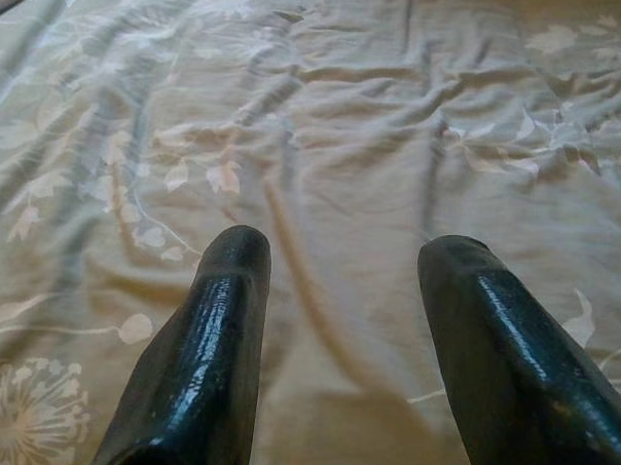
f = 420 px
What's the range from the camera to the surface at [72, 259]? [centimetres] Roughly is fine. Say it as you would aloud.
Thirty centimetres
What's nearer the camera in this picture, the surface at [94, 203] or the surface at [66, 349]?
The surface at [66, 349]
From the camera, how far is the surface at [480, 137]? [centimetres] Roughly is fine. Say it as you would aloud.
Thirty-eight centimetres
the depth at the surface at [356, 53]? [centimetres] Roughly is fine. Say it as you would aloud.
Forty-six centimetres
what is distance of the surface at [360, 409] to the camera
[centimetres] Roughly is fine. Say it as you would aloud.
Twenty-five centimetres
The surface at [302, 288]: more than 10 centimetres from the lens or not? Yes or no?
Yes
